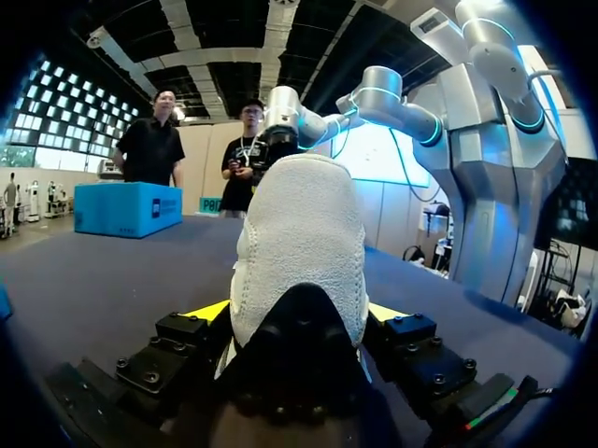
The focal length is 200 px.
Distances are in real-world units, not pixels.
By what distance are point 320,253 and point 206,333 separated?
6.4cm

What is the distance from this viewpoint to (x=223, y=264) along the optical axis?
0.312 m

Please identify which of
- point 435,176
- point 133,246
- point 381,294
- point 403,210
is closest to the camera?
point 381,294

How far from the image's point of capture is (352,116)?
0.737 meters

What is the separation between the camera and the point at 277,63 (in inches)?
136.52

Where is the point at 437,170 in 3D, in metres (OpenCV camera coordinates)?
(0.480, -0.199, 0.531)

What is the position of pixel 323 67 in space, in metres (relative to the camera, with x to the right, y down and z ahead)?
(0.645, -3.951, 3.628)

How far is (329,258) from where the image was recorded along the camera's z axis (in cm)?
8.7

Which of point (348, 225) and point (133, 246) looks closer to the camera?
point (348, 225)

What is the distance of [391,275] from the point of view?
12.60 inches

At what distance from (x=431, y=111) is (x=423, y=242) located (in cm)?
261.7

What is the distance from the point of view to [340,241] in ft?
0.298

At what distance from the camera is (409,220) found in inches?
101.47

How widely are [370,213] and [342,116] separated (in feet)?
6.258

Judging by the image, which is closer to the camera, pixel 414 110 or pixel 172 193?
pixel 414 110

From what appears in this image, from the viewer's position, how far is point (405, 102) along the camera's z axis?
432 mm

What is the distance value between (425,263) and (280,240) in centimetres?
302.9

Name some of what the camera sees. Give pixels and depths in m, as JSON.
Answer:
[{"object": "white sneaker", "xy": [299, 243], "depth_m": 0.089}]
